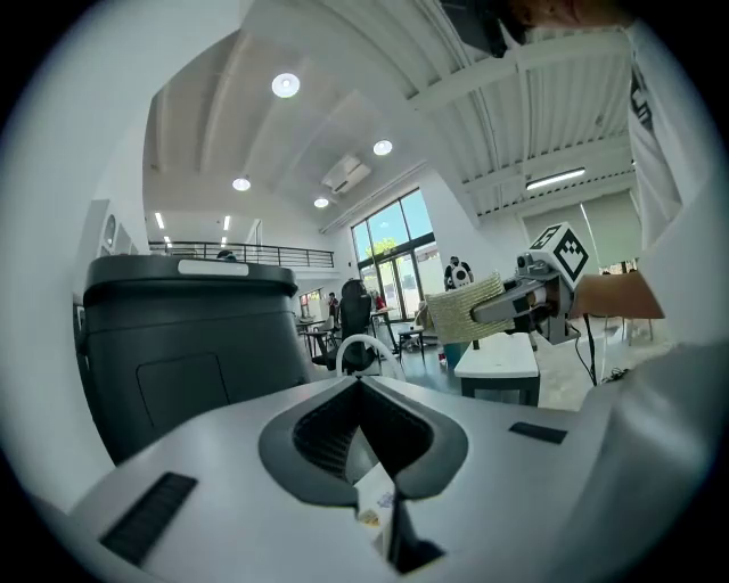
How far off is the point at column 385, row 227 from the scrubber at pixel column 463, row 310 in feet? About 19.5 ft.
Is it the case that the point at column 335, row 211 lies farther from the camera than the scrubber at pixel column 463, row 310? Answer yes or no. Yes.
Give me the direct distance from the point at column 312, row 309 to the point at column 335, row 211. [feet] About 12.6 ft.
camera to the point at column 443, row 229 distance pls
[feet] About 13.6 ft.
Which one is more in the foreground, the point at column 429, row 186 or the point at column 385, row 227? The point at column 429, row 186.
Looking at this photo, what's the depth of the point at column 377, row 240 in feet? About 19.6 ft.
